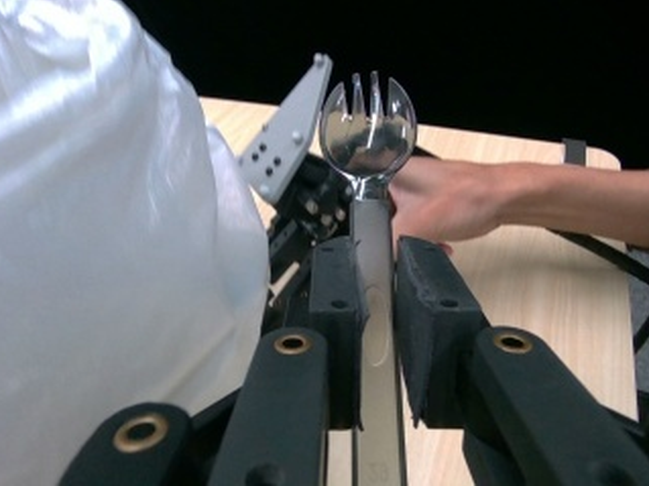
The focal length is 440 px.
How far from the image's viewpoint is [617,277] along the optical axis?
1.114 ft

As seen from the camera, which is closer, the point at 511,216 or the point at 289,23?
the point at 511,216

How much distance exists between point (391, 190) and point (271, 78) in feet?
3.749

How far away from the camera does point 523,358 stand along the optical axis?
0.064 metres

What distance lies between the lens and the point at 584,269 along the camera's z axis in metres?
0.348

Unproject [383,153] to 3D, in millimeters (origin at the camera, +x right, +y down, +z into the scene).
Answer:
(18, -27, 133)

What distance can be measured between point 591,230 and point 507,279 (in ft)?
0.243

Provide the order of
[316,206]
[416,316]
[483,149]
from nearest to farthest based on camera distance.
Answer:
[416,316] < [316,206] < [483,149]

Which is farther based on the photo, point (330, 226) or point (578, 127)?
point (578, 127)

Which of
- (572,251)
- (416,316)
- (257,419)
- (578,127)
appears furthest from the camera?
(578,127)

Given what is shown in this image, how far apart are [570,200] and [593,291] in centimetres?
9.6

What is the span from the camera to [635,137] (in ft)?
3.084

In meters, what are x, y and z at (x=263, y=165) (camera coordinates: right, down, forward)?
(-0.034, -0.044, 0.251)

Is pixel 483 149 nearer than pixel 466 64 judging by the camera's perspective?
Yes

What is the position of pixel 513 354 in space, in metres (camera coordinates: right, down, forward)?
(0.029, 0.017, 0.065)

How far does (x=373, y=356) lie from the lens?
0.090 metres

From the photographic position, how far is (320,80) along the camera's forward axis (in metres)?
0.245

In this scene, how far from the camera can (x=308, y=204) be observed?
25.4cm

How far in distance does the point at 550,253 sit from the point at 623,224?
79mm

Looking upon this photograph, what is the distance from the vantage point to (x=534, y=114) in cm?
102.7

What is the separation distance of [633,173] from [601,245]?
7.0 cm

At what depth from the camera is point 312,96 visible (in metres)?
0.245

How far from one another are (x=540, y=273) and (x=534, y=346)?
0.317 metres
